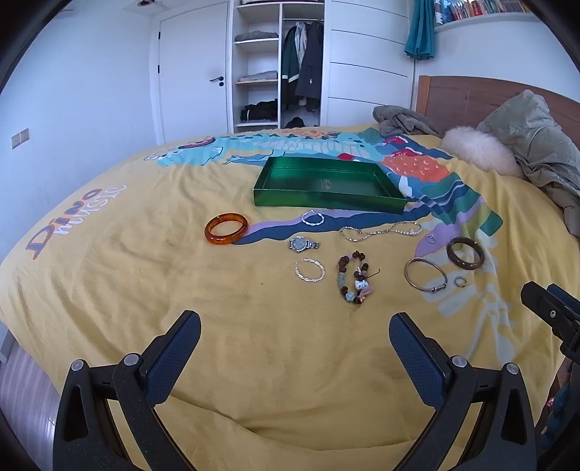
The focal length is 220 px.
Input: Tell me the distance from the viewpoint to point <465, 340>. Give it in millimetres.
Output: 191
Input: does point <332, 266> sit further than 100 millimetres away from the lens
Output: Yes
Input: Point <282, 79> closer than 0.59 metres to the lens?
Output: No
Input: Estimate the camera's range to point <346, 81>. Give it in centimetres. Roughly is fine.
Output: 131
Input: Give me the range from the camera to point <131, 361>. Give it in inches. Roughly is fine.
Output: 2
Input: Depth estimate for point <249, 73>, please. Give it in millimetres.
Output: 1677
